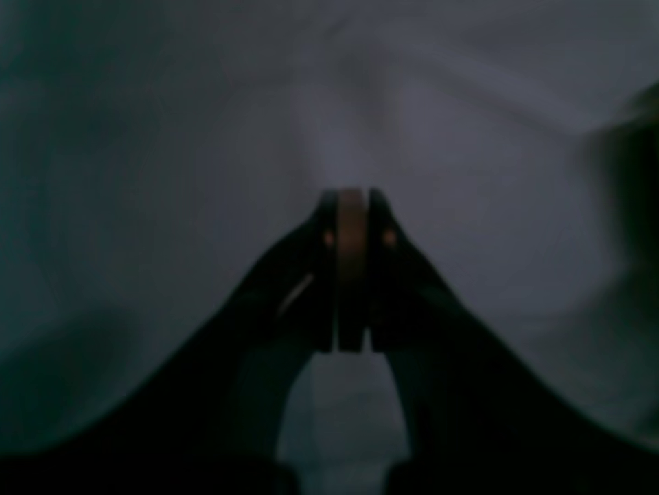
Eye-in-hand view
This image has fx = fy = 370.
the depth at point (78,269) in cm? 21.1 centimeters
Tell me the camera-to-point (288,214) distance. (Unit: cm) 20.3 centimeters
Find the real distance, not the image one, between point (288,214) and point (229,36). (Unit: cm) 10.0 centimeters
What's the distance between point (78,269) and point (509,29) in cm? 26.7 centimeters
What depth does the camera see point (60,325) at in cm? 21.3 centimeters
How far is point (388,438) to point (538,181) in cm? 16.3 centimeters
